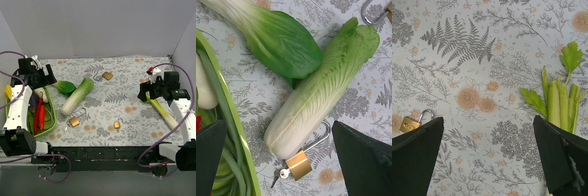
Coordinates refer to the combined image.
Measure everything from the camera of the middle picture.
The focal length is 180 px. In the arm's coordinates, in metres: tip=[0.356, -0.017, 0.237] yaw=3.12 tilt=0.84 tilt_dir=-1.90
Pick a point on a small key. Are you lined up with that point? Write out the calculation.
Small key: at (284, 173)
Going straight down, the gripper lands at: (244, 102)
Gap right in the picture ≈ 0.080 m
Gap up in the picture ≈ -0.154 m
Picture right, in the arm's axes = (cos(yaw), sin(yaw)) = (cos(3.12), sin(3.12)) = (-1.000, 0.022)
Picture up, in the arm's axes = (-sin(yaw), cos(yaw)) = (-0.022, -1.000)
Move = gap right × picture right + gap up × picture up = 0.080 × (-1.000, 0.022) + (-0.154) × (-0.022, -1.000) = (-0.077, 0.156) m
New position = tip + move = (0.356, -0.017) + (-0.077, 0.156) = (0.279, 0.139) m
Length of the move = √((-0.077)² + 0.156²) = 0.174 m
Lined up (within 0.02 m)? 0.174 ≥ 0.02, so no
